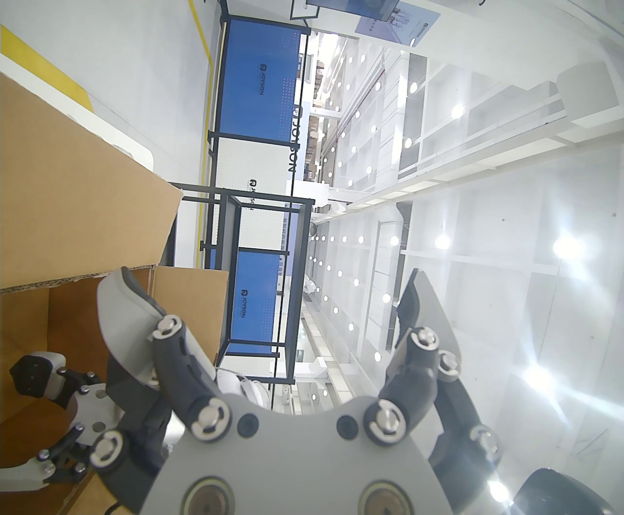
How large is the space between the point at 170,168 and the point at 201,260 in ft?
4.595

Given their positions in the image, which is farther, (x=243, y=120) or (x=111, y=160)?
(x=243, y=120)

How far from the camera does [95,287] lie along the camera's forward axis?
0.348 m

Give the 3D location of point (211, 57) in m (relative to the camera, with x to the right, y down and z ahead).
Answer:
(-0.983, -2.313, 2.518)

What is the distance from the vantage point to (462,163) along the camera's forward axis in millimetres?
3626

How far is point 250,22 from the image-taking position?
2.649 metres

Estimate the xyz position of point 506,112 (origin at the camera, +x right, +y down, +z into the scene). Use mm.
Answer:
(3066, -2203, 3184)

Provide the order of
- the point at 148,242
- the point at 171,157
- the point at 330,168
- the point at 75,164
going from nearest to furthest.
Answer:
the point at 75,164, the point at 148,242, the point at 171,157, the point at 330,168

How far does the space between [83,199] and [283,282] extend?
310.5 cm

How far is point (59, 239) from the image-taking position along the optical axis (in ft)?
0.531

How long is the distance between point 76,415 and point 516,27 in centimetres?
394.8

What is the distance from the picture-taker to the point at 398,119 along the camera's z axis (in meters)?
4.533

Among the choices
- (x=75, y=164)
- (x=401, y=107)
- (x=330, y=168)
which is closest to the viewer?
(x=75, y=164)

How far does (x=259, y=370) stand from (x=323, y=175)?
16.597ft

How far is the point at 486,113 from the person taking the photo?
3.351m

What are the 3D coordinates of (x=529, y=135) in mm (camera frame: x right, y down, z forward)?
(3494, -1916, 3245)

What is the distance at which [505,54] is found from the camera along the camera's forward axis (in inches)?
94.35

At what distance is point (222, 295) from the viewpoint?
430mm

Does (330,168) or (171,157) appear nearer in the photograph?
(171,157)

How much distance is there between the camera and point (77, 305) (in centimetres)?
34.1

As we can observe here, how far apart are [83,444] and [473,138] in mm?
4961

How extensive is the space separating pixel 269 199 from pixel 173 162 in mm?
1655
